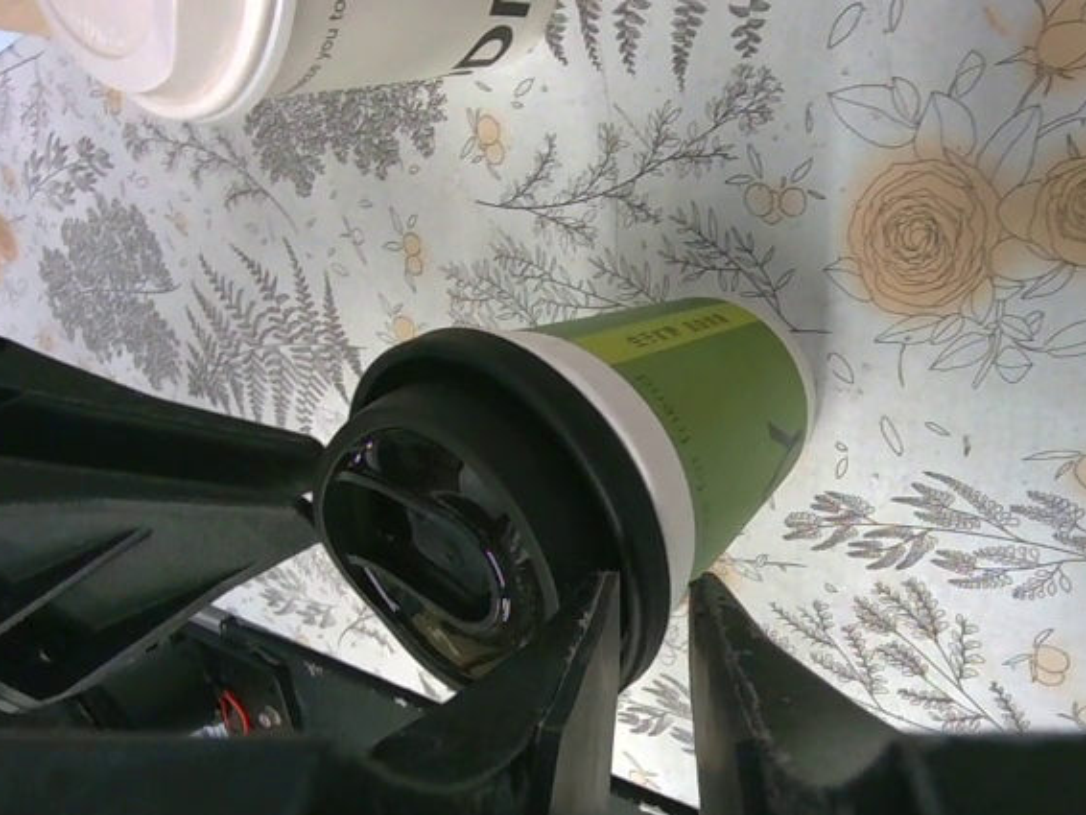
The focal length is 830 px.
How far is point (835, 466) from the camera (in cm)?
25.8
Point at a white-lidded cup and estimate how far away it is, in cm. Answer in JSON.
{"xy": [198, 56], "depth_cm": 17.3}
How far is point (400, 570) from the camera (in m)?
0.178
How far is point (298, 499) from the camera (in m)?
0.187
